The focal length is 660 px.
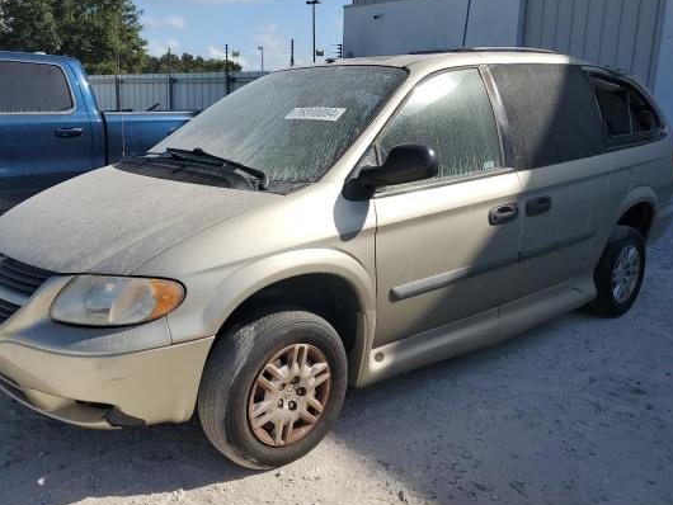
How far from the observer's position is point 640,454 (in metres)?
3.11

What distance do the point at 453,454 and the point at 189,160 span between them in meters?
1.96

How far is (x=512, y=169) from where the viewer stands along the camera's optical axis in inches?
144

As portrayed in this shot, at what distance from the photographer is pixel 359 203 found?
117 inches

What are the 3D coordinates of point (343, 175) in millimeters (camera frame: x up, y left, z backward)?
(344, -31, -2976)

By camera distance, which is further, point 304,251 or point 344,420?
point 344,420

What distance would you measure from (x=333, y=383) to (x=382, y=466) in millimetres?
425

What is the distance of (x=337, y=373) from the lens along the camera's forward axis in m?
3.00

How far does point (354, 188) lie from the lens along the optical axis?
9.72 ft

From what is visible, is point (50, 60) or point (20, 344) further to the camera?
point (50, 60)

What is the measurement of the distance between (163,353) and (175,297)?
21cm

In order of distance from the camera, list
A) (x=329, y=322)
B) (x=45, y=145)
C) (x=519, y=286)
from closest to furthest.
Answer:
(x=329, y=322), (x=519, y=286), (x=45, y=145)

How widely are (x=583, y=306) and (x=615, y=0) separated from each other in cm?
767

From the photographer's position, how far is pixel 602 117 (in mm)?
4393

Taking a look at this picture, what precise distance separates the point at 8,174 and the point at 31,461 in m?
3.65

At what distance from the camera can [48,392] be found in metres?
2.52

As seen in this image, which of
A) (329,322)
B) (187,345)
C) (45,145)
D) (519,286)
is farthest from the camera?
(45,145)

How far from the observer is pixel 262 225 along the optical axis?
2699mm

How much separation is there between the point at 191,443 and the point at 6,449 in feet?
2.69

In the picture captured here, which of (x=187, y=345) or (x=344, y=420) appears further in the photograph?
(x=344, y=420)

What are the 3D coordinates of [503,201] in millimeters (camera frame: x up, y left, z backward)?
(274, -889, -3553)

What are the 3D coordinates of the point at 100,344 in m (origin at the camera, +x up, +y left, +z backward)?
(-0.34, 0.87, -2.42)

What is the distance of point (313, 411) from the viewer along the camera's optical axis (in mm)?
2964
